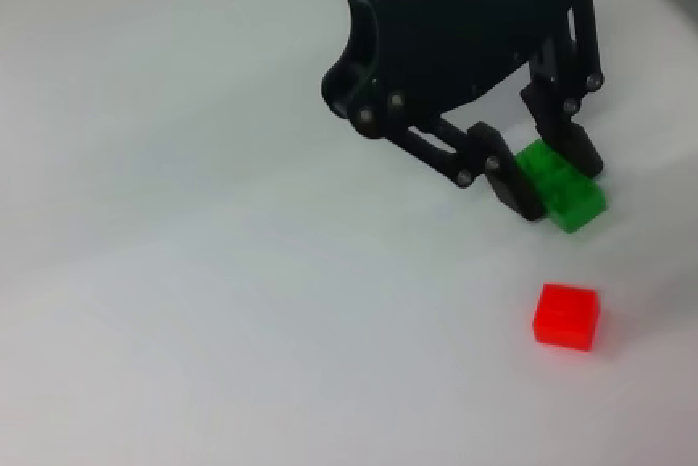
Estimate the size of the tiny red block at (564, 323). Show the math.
Real span ≈ 1.7 cm
Endpoints: (560, 346), (571, 287)
Span in pixels = √((571 - 560)² + (346 - 287)²) = 60 px
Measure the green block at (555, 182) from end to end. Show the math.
Real span ≈ 3.2 cm
Endpoints: (522, 149), (590, 218)
Span in pixels = √((590 - 522)² + (218 - 149)²) = 97 px
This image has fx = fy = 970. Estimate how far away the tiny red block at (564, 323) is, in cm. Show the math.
Depth = focal length · real span / span in pixels = 970 · 1.7 / 60 = 27.5 cm
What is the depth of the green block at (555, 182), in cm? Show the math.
Depth = focal length · real span / span in pixels = 970 · 3.2 / 97 = 32.0 cm
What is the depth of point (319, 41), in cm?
42.1
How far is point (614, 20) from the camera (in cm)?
36.6
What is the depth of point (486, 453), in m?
0.275
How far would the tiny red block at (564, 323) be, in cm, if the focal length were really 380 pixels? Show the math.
Depth = focal length · real span / span in pixels = 380 · 1.7 / 60 = 10.8 cm
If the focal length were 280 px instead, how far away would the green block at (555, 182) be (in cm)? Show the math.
Depth = focal length · real span / span in pixels = 280 · 3.2 / 97 = 9.2 cm
